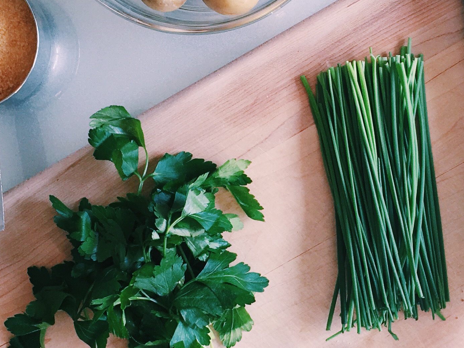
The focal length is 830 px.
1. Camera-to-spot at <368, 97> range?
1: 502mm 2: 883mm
1
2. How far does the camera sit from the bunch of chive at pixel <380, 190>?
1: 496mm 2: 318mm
1
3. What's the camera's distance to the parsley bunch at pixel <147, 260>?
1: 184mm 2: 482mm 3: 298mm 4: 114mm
2
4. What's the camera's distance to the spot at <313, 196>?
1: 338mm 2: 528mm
2
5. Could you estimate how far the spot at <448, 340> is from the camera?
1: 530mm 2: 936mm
1
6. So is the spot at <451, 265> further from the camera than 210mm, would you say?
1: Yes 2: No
1
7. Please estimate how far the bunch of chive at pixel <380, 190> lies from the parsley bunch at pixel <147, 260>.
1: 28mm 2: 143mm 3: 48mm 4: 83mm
2
